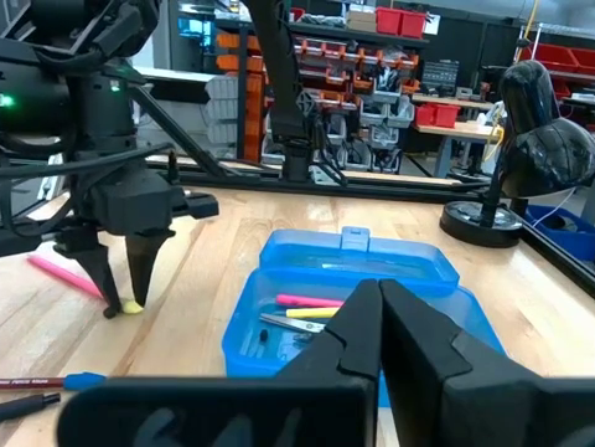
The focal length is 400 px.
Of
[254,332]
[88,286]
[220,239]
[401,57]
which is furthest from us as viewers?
[401,57]

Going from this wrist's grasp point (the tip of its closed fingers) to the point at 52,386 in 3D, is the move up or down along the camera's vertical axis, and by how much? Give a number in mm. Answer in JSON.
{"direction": "down", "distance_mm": 95}

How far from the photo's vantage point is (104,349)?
33.4cm

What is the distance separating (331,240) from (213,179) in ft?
0.944

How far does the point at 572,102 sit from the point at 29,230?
3.906m

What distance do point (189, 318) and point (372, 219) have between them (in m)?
0.348

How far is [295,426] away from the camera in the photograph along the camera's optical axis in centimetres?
3.5

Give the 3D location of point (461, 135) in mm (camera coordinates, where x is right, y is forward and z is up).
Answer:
(919, 2162, 488)

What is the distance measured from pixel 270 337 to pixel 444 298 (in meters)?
0.175

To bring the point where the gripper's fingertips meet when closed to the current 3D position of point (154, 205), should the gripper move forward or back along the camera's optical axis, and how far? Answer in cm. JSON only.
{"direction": "forward", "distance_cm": 21.3}

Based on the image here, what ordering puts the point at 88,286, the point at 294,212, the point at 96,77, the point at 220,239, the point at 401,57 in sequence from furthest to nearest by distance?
the point at 401,57, the point at 294,212, the point at 220,239, the point at 88,286, the point at 96,77

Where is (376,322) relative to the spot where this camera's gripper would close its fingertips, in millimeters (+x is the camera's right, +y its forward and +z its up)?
(-6, -31, 0)

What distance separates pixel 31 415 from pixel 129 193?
15.8cm

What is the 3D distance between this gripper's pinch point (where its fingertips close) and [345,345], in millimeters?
43

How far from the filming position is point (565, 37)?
154.69 inches

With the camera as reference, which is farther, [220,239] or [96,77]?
[220,239]

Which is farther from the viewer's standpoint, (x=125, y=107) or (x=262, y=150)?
(x=262, y=150)

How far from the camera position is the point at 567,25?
3.930m

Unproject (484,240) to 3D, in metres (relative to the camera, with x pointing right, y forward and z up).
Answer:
(0.272, 0.561, -0.024)

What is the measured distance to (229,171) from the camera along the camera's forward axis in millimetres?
722

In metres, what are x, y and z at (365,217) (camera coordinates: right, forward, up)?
(0.109, 0.634, 0.009)

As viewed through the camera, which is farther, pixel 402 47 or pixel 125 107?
pixel 402 47

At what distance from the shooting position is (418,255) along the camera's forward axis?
1.624 feet

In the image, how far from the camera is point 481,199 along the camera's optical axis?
714mm

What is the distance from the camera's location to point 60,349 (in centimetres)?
33.3

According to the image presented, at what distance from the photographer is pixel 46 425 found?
26.9 cm

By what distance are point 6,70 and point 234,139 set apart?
229.1 centimetres
